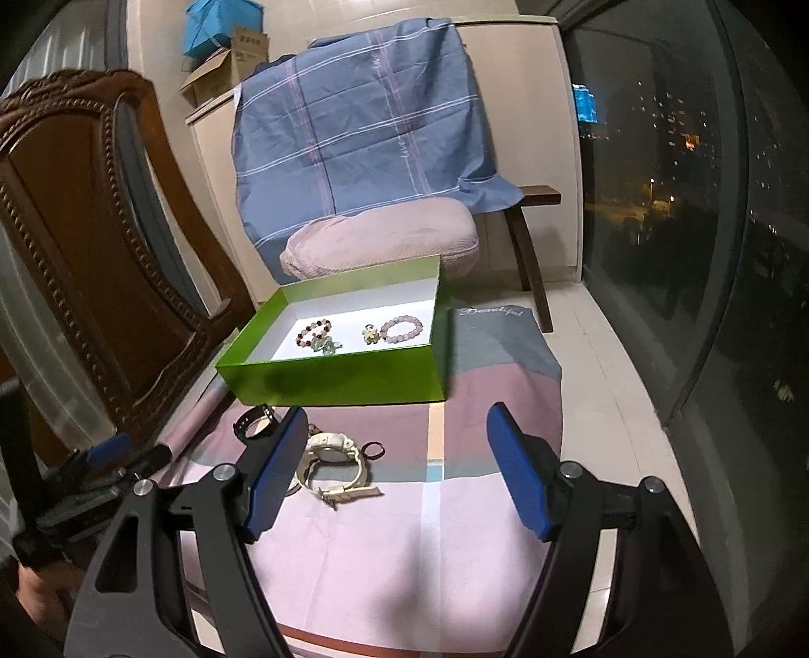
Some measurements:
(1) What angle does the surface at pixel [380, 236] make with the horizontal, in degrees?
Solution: About 3°.
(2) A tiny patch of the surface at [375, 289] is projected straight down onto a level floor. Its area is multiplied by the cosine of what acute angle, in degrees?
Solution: About 81°.
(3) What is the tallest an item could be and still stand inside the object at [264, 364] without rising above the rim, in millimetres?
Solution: About 70 millimetres.
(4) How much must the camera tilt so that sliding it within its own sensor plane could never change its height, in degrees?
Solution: About 56°.
